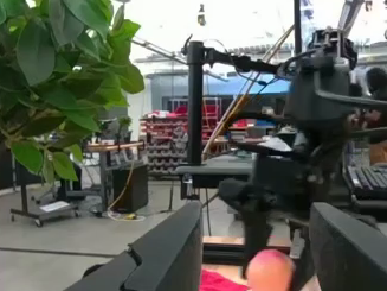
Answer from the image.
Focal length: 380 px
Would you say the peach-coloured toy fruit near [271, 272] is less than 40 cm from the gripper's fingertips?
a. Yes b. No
a. Yes

